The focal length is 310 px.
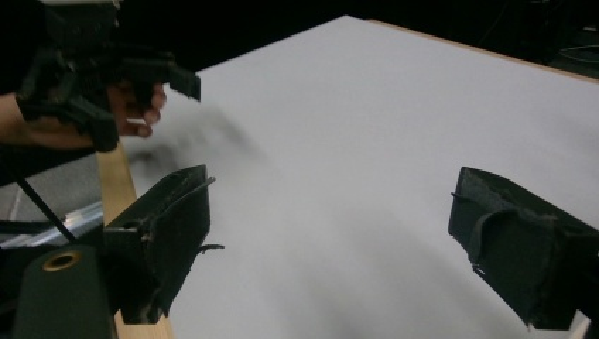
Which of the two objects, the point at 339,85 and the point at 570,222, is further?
the point at 339,85

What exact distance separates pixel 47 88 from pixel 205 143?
0.168m

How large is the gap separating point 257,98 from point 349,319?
1.095ft

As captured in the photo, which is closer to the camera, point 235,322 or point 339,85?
point 235,322

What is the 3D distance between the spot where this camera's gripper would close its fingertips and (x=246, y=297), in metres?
0.154

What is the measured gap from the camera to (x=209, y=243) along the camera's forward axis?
271mm

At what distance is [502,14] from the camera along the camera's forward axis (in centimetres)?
130.7

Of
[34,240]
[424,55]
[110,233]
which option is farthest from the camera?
[34,240]

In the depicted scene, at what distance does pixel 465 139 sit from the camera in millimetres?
317

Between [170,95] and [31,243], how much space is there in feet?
3.727

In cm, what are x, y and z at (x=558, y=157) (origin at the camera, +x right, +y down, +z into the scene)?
(23.9, -1.2, 27.9)

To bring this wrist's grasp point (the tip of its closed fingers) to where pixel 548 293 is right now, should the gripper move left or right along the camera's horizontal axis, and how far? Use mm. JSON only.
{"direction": "right", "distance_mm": 43}

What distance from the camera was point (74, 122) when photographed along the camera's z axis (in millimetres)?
229

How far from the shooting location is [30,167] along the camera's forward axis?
1.288 m

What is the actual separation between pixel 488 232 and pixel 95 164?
1.792 metres

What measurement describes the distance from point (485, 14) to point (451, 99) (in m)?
1.287

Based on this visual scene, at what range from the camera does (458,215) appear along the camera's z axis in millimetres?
90

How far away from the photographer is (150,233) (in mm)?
63

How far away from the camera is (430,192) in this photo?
274 millimetres

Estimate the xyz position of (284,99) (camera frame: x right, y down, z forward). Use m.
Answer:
(-0.019, -0.100, 0.436)

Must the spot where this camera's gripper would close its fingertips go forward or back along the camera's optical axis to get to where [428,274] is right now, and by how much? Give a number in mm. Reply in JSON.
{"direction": "forward", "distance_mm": 108}

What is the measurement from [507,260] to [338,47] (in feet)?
1.721

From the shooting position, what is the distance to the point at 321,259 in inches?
9.59

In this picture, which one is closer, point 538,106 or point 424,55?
point 538,106

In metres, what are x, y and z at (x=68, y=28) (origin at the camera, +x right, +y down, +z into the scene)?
(-0.190, -0.117, 0.251)

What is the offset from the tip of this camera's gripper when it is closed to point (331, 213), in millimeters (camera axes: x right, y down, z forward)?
(21, 31, 163)

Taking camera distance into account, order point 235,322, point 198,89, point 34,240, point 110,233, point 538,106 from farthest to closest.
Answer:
point 34,240 > point 538,106 > point 198,89 > point 235,322 > point 110,233
